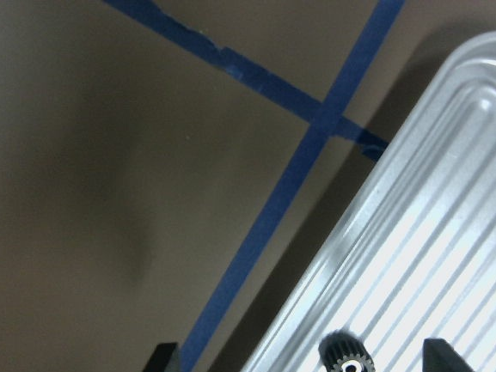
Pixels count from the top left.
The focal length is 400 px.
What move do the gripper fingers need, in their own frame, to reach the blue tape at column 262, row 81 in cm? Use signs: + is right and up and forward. (-1.5, 11.0, 2.0)
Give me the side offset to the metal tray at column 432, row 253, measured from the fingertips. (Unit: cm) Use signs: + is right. 6.4
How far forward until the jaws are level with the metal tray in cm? 2.8
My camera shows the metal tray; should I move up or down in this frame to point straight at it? up
